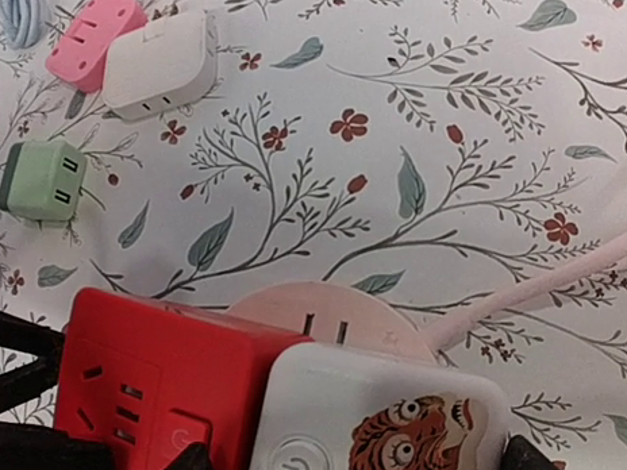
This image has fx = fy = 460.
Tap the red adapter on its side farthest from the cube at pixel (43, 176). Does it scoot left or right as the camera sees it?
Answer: left
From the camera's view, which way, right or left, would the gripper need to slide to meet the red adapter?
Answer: left
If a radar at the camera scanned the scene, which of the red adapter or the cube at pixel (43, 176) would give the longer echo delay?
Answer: the cube
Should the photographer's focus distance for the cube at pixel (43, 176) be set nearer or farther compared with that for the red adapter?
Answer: farther
